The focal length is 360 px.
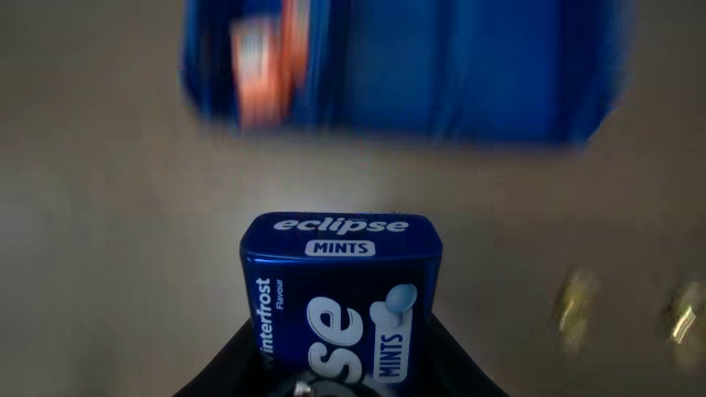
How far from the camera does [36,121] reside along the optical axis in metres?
0.357

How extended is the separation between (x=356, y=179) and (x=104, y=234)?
0.244m

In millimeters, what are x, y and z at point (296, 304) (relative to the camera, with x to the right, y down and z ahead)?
(-10, 19, 65)

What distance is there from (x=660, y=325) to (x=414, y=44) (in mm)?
312

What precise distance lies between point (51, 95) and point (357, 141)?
12.30 inches

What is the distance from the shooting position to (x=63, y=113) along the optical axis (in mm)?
355

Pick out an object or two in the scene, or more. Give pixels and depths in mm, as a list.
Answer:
- blue mint tin (343,292): 64 mm
- blue three-compartment tray (474,66): 321 mm

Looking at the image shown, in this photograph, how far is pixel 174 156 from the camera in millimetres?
340

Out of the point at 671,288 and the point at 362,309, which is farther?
the point at 671,288

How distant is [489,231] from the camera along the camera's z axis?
1.011 ft

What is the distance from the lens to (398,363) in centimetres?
6.8

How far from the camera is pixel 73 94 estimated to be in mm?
357

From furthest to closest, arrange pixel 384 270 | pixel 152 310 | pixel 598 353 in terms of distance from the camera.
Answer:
1. pixel 152 310
2. pixel 598 353
3. pixel 384 270

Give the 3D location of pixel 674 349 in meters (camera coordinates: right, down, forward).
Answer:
(0.258, 0.117, 0.286)

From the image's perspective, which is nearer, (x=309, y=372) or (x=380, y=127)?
(x=309, y=372)

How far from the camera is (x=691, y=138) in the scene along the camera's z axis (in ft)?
0.992

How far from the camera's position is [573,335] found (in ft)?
0.963

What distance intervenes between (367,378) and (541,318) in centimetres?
28.2
